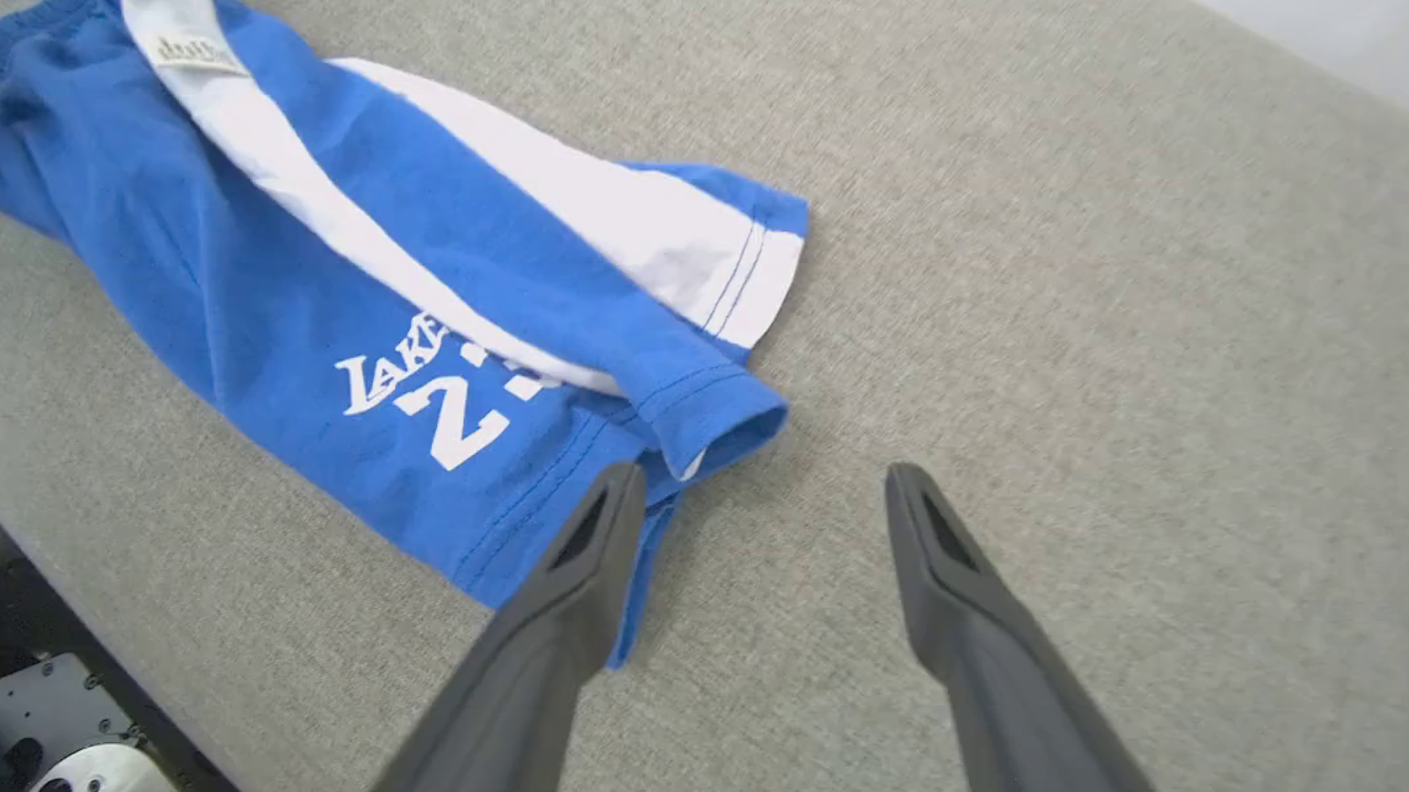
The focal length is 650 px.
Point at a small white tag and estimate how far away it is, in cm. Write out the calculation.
Pixel: (198, 53)
Edges: (145, 48), (234, 57)
Apparent span = √((234 - 145)² + (57 - 48)²) = 89 px
Actual span ≈ 2.9 cm
Distance from the camera = focal length · actual span / apparent span = 650 · 2.9 / 89 = 21.2 cm
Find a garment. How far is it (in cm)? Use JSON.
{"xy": [461, 305], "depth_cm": 18.9}
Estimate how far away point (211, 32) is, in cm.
22.0
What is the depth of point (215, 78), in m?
0.210
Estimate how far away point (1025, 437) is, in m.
0.206
